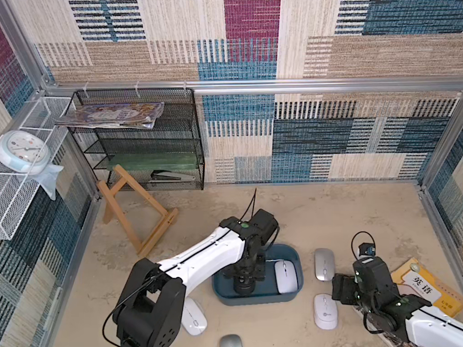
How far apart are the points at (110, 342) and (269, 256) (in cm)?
57.5
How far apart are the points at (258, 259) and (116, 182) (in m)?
0.446
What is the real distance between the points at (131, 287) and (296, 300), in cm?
53.4
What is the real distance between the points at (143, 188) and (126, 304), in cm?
53.5
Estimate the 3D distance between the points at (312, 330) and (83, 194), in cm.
88.0
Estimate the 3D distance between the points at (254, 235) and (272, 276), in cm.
33.1
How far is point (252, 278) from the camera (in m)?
0.843
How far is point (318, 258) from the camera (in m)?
1.046
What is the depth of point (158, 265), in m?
0.545
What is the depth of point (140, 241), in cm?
101.6
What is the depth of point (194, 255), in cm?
58.2
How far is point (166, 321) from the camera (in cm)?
50.4
